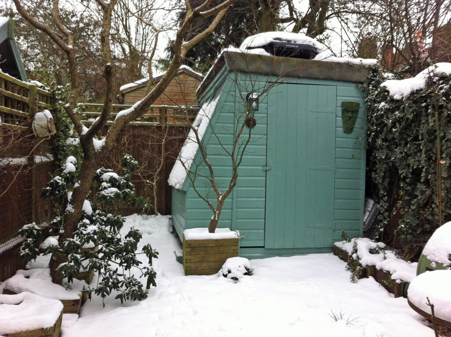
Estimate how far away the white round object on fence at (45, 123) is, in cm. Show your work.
Edge pixels: (38, 112), (46, 137)
True size ~ 30.8 cm
Size in pixels = sqrt((46 - 38)**2 + (137 - 112)**2) = 26 px
Focal length ~ 310 px
Distance = focal length * true size / size in pixels = 310 * 30.8 / 26 = 367.2 cm
